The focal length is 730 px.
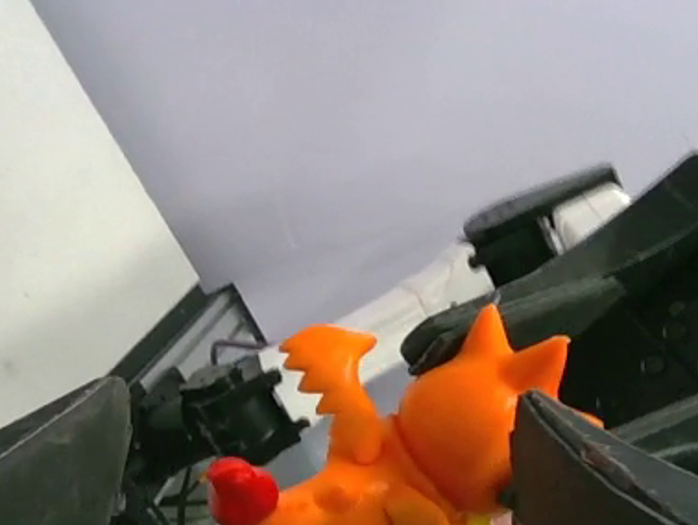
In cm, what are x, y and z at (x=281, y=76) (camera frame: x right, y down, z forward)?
(-7.3, -20.0, 80.2)

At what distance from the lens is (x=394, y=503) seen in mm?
154

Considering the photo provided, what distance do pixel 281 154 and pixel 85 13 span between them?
0.863 feet

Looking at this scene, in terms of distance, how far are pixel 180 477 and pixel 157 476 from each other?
4.1cm

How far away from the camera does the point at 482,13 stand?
0.75m

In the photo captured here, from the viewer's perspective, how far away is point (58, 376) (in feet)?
1.88

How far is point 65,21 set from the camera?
821 millimetres

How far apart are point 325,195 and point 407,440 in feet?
2.26

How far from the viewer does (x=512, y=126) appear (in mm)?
783

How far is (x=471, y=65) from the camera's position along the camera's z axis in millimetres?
768

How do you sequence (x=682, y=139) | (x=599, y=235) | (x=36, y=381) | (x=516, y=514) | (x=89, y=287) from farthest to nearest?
(x=682, y=139) → (x=89, y=287) → (x=36, y=381) → (x=599, y=235) → (x=516, y=514)

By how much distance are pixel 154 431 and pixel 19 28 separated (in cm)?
42.8

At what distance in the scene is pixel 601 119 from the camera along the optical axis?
2.516ft

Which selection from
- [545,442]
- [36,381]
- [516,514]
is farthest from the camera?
[36,381]

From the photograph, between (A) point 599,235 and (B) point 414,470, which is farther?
(A) point 599,235

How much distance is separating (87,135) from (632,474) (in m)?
0.76

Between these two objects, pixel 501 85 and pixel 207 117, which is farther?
pixel 207 117

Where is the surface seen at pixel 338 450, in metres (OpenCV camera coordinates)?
(-0.002, 0.043, 0.164)

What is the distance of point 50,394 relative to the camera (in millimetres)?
559

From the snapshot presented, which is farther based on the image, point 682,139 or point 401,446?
point 682,139

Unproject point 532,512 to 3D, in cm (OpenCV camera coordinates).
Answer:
(3.4, 4.6, 13.0)

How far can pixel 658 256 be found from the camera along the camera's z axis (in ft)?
0.71

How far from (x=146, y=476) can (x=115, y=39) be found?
1.598ft
